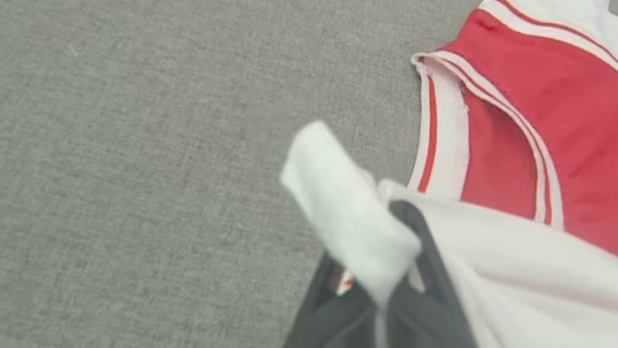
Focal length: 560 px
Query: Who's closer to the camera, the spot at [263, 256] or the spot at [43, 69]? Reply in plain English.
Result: Going with the spot at [263, 256].
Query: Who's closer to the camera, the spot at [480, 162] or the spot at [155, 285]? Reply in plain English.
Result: Going with the spot at [155, 285].
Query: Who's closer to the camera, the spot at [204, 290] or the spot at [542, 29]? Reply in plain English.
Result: Going with the spot at [204, 290].
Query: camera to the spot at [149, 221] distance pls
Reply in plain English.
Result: The spot at [149, 221] sits about 20.7 cm away.
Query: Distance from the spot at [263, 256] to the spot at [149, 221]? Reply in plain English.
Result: Around 4.1 cm, point to point.
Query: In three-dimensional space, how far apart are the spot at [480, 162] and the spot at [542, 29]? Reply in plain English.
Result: approx 11.8 cm
